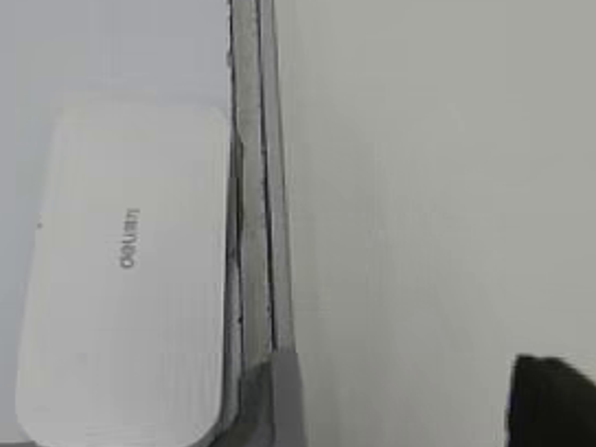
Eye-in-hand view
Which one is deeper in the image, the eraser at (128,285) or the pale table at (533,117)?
The pale table
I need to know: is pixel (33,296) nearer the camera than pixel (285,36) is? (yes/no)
Yes
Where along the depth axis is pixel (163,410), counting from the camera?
0.307 metres
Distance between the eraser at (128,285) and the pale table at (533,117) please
0.175 metres
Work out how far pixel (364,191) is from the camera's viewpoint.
0.393 metres
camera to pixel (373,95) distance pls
0.418 metres
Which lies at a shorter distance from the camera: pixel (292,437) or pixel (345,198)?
Pixel (292,437)
